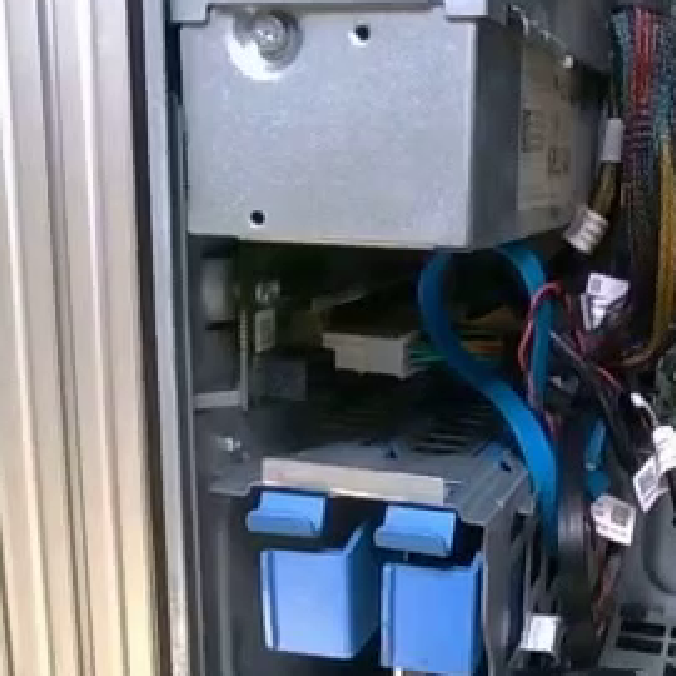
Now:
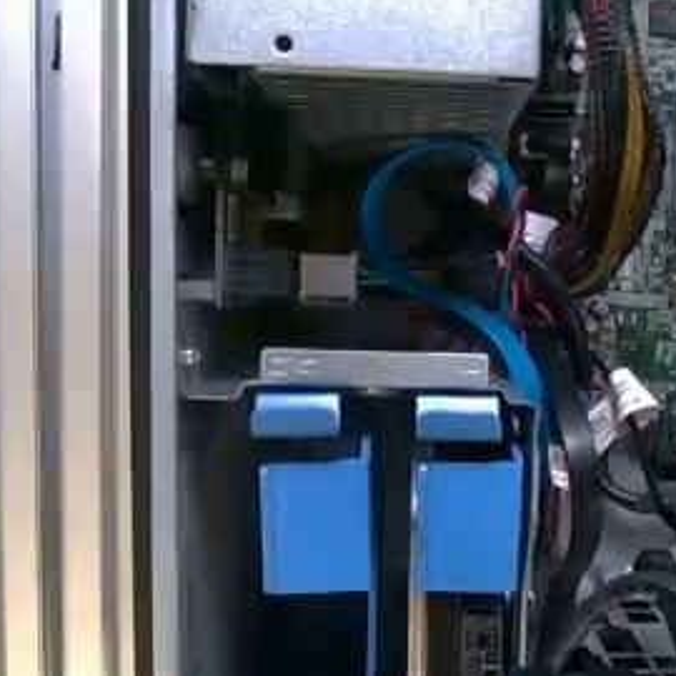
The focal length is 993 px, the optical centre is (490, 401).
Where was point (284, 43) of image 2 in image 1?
[257, 218]
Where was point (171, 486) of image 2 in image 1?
[183, 568]
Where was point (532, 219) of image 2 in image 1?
[604, 281]
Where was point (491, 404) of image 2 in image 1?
[448, 519]
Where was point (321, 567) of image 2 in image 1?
[317, 635]
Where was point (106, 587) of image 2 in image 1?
hidden
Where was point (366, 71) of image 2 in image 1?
[325, 239]
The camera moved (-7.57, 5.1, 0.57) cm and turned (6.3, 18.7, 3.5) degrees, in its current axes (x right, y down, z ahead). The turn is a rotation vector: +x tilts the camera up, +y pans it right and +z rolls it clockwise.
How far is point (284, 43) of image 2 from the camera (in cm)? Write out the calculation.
Match in image 1: (257, 218)
Lens distortion: small
Without the rotation = (257, 218) rotated by (-6.3, -18.7, -3.5) degrees = (-131, 339)
Parallax in x = -131 - 284 = -415 px
Pixels from centre = -131 - 490 = -621 px
Depth = (focal length × move right - pixels from centre × move ahead) / parallax = (993 × (-7.57) - (-621) × 0.57) / (-415) = (-7517.01 - (-353.97)) / (-415) = -7163.04 / (-415) = 17.3 cm
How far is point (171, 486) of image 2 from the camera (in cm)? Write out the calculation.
Match in image 1: (183, 568)
Lens distortion: small
Without the rotation = (183, 568) rotated by (-6.3, -18.7, -3.5) degrees = (-227, 759)
Parallax in x = -227 - 171 = -398 px
Pixels from centre = -227 - 490 = -717 px
Depth = (focal length × move right - pixels from centre × move ahead) / parallax = (993 × (-7.57) - (-717) × 0.57) / (-398) = (-7517.01 - (-408.69)) / (-398) = -7108.32 / (-398) = 17.9 cm
